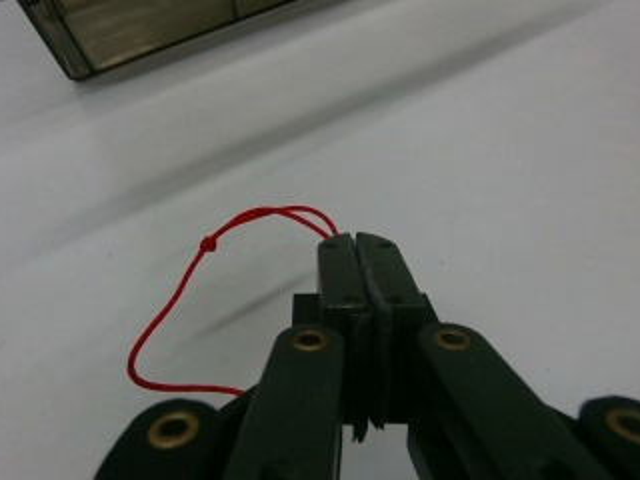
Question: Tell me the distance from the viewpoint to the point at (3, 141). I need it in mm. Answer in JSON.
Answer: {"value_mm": 181}

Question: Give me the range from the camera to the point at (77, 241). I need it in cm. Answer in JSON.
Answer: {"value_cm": 15.9}

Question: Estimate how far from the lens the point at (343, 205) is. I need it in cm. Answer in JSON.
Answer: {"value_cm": 16.6}

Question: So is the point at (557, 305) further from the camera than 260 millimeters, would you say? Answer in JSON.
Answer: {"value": false}

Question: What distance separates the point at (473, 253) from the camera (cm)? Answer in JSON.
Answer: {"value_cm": 15.7}

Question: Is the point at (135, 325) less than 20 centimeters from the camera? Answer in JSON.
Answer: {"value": true}

